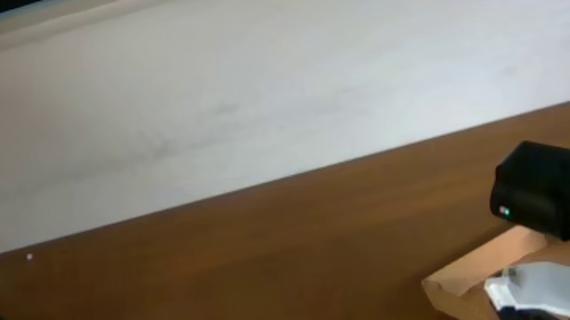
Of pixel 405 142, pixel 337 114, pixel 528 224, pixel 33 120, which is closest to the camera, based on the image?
pixel 528 224

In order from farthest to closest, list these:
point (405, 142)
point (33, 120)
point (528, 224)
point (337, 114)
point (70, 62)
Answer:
point (405, 142) > point (337, 114) > point (33, 120) > point (70, 62) > point (528, 224)

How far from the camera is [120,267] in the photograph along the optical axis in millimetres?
822

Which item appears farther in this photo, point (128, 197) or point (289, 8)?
point (128, 197)

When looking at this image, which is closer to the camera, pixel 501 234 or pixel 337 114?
pixel 501 234

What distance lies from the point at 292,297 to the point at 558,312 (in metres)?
0.372

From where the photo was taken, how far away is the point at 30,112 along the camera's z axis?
729mm

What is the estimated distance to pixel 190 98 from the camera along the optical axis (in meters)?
0.760

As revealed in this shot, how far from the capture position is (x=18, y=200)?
0.830 meters

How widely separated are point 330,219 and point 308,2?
0.329 metres

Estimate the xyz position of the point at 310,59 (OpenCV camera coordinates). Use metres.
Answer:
(0.036, -0.147, 0.751)

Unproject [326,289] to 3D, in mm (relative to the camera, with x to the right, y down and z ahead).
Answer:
(57, 180, 718)

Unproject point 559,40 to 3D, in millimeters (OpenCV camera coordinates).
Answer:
(425, -186, 803)

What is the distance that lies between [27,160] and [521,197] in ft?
2.278

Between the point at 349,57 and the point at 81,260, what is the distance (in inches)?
21.59

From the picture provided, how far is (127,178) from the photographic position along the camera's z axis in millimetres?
839

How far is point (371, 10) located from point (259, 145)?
0.905ft

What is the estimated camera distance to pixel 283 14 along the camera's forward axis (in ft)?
2.297

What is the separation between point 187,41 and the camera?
702 millimetres

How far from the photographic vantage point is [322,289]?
719mm

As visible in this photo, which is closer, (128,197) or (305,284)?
(305,284)

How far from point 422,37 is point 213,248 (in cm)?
45.2

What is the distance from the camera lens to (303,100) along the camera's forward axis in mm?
797
